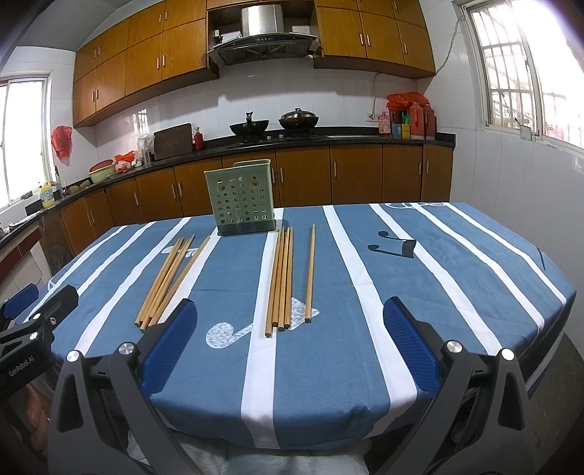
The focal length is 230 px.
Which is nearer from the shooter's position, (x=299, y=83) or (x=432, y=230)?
(x=432, y=230)

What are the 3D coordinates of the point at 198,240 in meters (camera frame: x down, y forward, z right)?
(0.005, 0.468, -0.205)

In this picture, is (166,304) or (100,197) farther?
(100,197)

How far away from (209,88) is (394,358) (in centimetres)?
232.8

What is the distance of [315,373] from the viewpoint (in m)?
0.19

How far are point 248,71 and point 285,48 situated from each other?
455mm

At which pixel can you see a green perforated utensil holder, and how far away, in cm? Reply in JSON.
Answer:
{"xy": [242, 197], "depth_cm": 44.8}

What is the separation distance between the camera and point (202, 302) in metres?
0.29

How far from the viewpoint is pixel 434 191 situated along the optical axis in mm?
1681

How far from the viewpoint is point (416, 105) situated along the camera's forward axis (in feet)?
5.01

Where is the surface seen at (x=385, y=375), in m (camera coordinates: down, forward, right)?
(0.131, 0.173, 0.090)

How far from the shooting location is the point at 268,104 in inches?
71.42

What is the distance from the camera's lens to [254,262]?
376 mm

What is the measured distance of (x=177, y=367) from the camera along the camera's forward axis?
189 millimetres

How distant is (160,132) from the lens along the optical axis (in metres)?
1.76

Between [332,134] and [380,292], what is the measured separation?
6.623 ft

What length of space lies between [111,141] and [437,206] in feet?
9.59

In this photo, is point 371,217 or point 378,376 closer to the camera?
point 378,376
